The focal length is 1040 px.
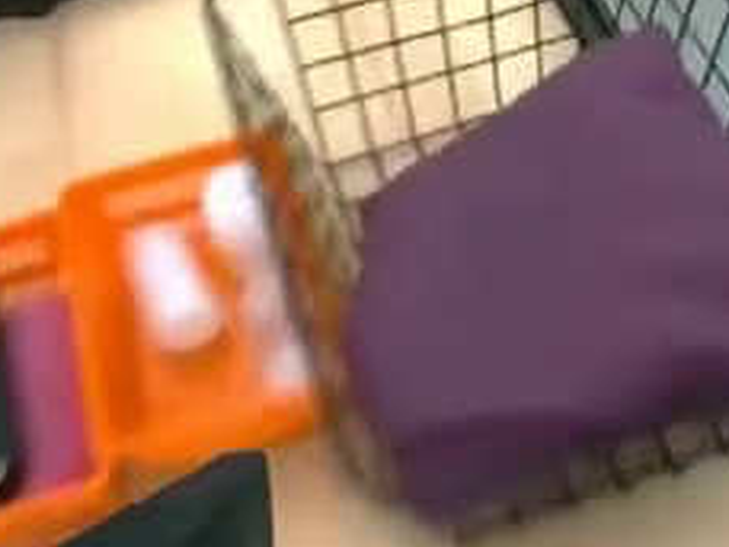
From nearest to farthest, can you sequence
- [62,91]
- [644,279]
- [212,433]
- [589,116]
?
[644,279] → [589,116] → [212,433] → [62,91]

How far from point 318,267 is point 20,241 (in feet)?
0.551

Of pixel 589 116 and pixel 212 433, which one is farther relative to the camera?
pixel 212 433

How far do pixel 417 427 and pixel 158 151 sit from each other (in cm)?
30.9

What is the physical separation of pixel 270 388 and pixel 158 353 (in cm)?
6.8

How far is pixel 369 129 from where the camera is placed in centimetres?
58.1

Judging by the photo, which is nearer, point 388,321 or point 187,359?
point 388,321

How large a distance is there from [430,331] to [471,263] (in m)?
0.029

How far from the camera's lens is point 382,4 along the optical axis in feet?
2.093

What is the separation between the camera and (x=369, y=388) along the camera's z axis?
36.2 cm

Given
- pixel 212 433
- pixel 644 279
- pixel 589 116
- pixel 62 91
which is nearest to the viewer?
pixel 644 279

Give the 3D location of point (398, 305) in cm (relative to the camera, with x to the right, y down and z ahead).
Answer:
(1.3, 1.2, 37.4)

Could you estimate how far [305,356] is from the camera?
1.543 ft

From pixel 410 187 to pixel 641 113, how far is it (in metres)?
0.095

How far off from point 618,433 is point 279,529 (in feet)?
0.593

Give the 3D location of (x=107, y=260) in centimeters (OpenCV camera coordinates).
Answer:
(-12.7, -0.6, 53.1)

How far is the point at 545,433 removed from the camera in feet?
1.104

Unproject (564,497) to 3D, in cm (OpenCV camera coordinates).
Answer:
(8.9, 9.9, 44.5)

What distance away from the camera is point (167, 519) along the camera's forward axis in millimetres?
87

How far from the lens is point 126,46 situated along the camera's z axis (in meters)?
0.650

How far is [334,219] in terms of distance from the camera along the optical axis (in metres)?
0.523

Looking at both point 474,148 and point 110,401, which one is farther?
point 110,401

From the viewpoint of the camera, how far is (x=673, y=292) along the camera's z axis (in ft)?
1.069
